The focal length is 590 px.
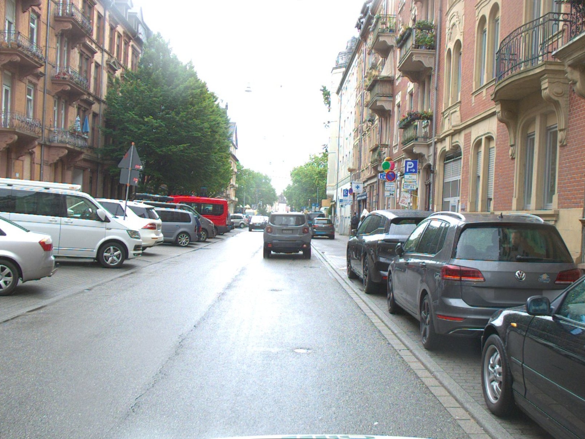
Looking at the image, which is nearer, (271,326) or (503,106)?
(271,326)

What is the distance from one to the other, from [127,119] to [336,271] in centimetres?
2821

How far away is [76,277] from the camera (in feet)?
44.6

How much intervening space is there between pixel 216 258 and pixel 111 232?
535 centimetres

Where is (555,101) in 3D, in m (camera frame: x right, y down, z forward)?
(5.41, -2.32, 12.08)

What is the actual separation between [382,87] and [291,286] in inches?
886

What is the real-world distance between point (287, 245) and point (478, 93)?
26.4 ft

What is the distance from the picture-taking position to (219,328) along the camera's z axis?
8.25 m

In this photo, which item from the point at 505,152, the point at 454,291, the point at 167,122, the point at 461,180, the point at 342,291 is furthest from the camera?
the point at 167,122

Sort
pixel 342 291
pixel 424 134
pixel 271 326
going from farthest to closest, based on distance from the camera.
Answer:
pixel 424 134 → pixel 342 291 → pixel 271 326

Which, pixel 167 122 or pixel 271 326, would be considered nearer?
pixel 271 326

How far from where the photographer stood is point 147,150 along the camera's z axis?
136ft

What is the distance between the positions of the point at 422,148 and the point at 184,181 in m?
24.7

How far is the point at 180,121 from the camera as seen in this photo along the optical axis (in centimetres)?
3994

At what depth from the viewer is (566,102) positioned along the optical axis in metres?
11.9

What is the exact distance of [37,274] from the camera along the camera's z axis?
421 inches

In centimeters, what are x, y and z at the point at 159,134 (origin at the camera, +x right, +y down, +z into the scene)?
(-890, -544, 3952)

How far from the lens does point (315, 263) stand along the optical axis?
19178mm

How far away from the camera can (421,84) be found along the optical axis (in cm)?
2624

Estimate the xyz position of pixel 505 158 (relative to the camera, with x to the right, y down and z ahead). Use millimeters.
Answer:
(5528, -1501, 15250)

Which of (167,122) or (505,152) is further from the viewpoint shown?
(167,122)

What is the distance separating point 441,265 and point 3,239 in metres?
7.74

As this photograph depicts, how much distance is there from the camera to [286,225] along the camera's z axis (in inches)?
833
